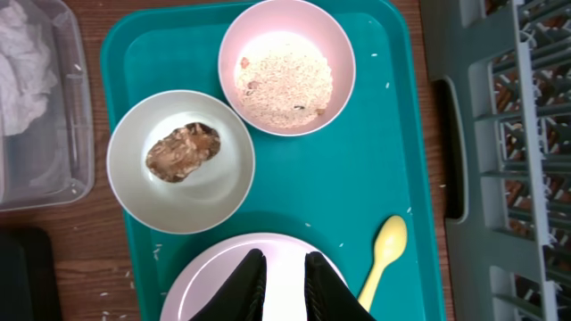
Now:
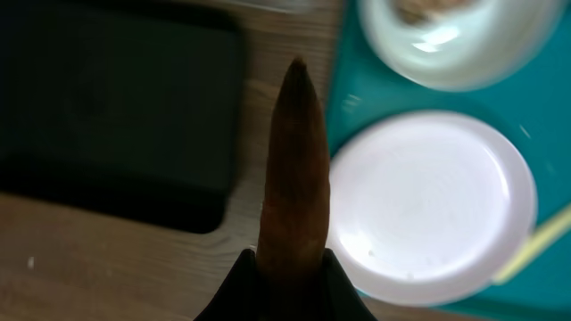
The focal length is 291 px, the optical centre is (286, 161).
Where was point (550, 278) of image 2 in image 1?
out of view
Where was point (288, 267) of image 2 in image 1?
moved
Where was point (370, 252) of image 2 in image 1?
out of view
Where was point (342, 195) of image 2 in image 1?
out of view
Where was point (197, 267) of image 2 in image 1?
out of view
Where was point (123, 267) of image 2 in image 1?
out of view
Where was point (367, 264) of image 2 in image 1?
out of view
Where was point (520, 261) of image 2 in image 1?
out of view
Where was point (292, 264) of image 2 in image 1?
moved
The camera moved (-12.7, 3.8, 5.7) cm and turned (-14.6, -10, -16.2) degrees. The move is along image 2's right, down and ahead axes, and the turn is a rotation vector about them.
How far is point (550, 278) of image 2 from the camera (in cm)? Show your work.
In image 1: out of view, so can't triangulate
Depth: about 28.5 cm
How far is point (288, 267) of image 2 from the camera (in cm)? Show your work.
In image 1: it moved, so can't triangulate
Depth: about 7.5 cm
